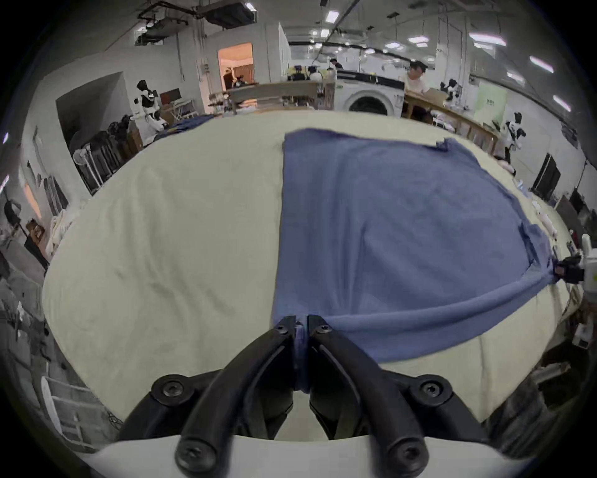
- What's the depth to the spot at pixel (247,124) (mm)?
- 546 millimetres.
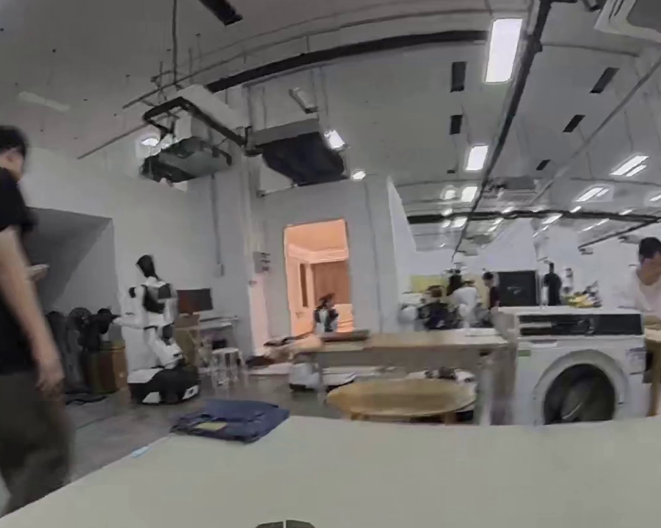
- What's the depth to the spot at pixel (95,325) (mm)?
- 3760 millimetres.
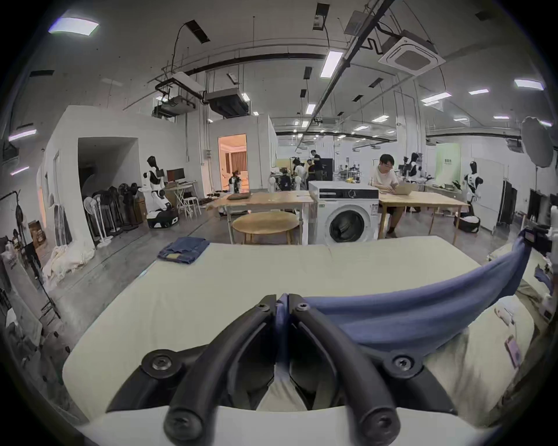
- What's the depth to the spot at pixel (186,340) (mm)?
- 358 millimetres.
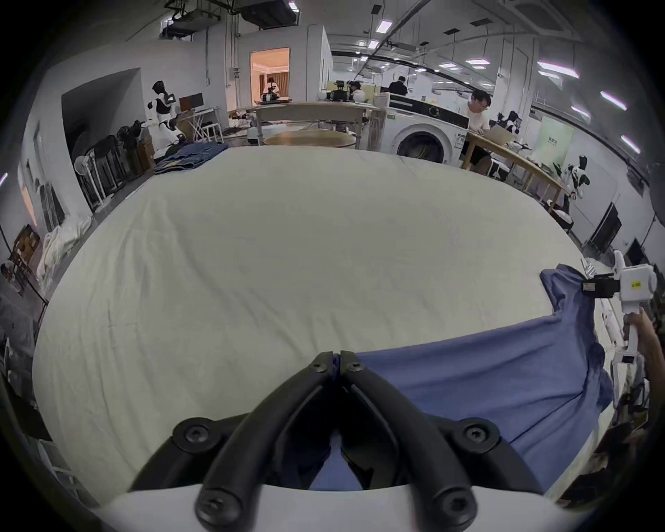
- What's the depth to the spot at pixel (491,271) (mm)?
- 283 millimetres.
